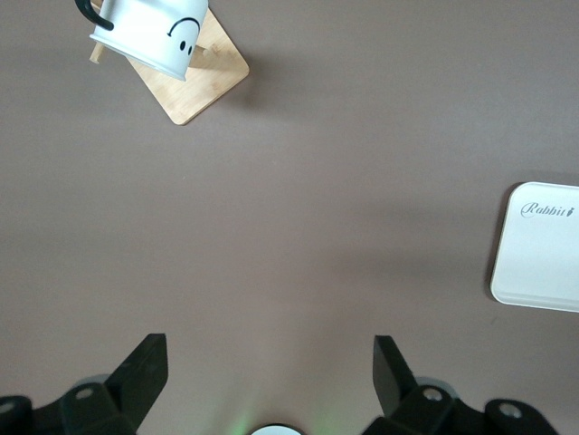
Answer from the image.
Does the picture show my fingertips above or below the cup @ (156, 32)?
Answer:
below
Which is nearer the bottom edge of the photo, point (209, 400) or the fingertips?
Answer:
point (209, 400)
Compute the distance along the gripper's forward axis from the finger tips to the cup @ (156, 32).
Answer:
around 0.173 metres
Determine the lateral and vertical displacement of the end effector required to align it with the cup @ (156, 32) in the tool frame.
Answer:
left 0.114 metres / up 0.220 metres
